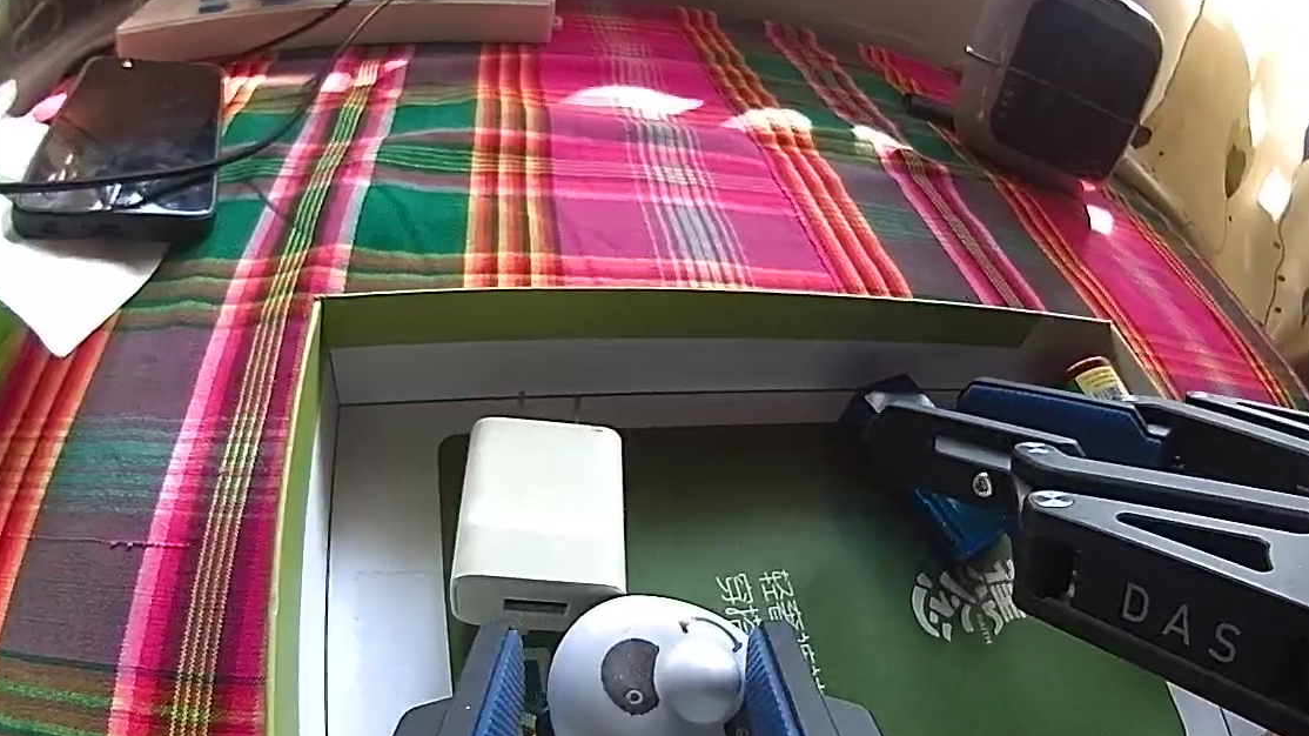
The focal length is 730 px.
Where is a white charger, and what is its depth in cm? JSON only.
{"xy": [543, 487], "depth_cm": 14.2}
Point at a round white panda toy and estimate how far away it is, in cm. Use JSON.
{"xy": [646, 715], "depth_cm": 11.3}
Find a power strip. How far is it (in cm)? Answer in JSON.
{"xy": [503, 4], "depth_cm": 32.9}
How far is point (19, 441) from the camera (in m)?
0.147
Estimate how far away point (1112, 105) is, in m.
0.317
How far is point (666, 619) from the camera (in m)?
0.122
